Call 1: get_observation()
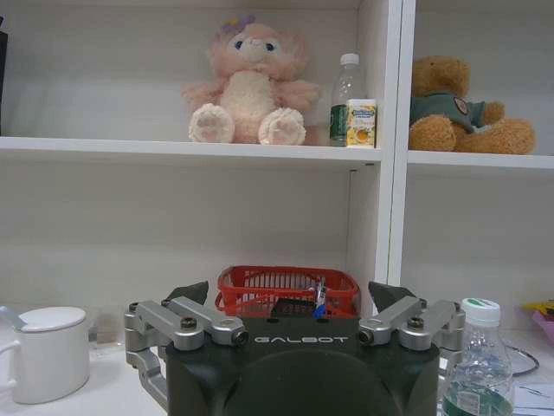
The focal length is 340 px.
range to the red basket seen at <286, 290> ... 56 centimeters
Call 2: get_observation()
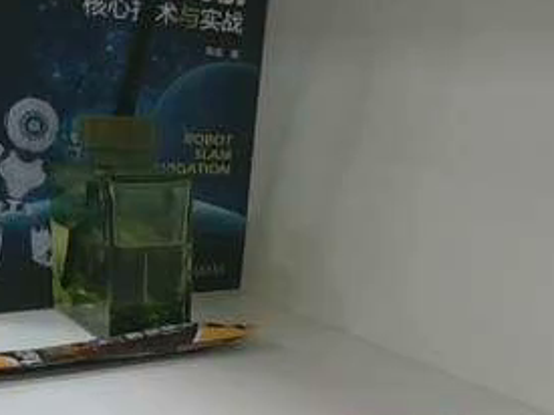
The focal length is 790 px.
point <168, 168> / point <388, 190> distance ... 15 centimeters
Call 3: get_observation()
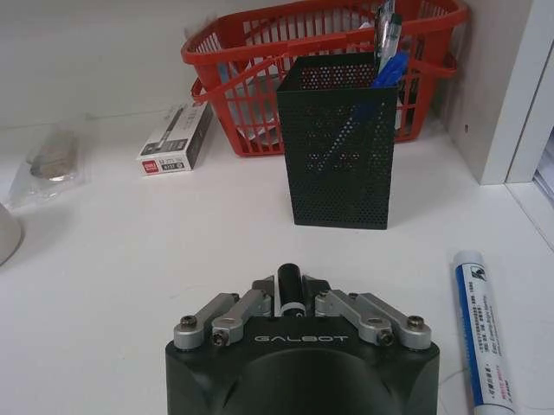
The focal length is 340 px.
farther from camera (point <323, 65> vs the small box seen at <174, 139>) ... the small box seen at <174, 139>
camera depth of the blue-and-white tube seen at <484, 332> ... 17 centimeters
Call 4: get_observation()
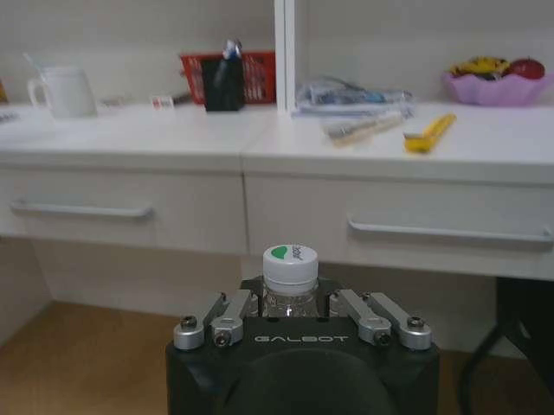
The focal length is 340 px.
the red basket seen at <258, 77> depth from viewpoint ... 80 centimeters
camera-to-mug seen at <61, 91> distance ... 71 centimeters
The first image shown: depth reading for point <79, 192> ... 76 centimeters
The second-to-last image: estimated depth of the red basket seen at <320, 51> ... 26 centimeters
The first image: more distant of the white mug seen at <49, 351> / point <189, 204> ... point <189, 204>
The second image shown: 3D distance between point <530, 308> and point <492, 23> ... 13 centimeters
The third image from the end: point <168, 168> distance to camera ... 51 centimeters
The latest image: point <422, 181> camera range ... 39 centimeters
